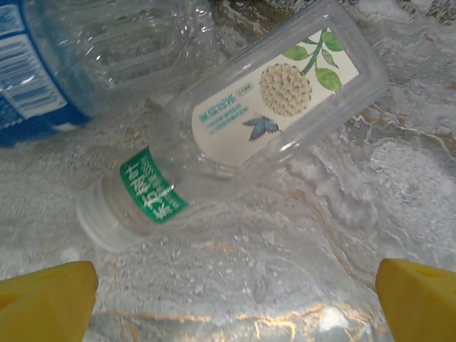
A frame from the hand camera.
> Where does the green label lie, in cm, relative to the point between the gripper's closed fingertips? Use camera axes x right, y down, z forward.
(-4.1, -2.6, 4.2)
> Compute the position of the bottle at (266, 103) relative to the camera in cm. Axis convention: x right, y down, z forward.
(1.5, -3.0, 12.2)
